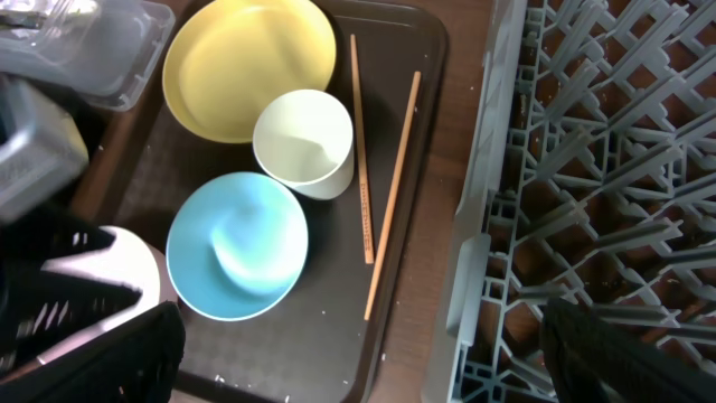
As the wrist camera sees it, which direction, right or left, brings the gripper toward contact with the cup seen at x=304, y=124? Answer: left
Counting everything to the gripper's right as seen by the camera, is the cup seen at x=304, y=124 one of the things counted? Answer: no
Which half of the photo should I crop off to keep the blue bowl seen at x=237, y=244, left or right? Answer: right
Which way should the blue bowl seen at x=237, y=244 slide to get closer to the centre of the photo, right or left? Answer: right
